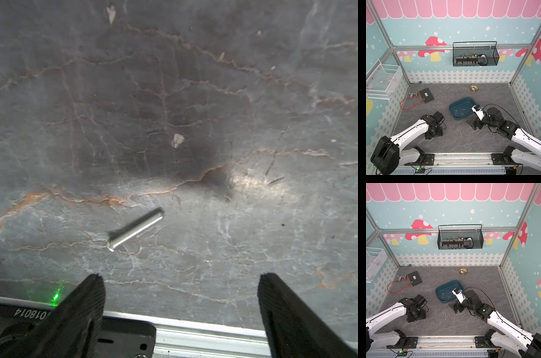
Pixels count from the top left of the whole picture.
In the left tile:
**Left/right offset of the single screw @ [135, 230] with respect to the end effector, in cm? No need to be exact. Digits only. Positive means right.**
-3

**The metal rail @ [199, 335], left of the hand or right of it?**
right

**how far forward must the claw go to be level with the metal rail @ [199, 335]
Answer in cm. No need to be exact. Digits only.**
4

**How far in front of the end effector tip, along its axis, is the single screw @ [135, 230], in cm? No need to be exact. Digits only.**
4

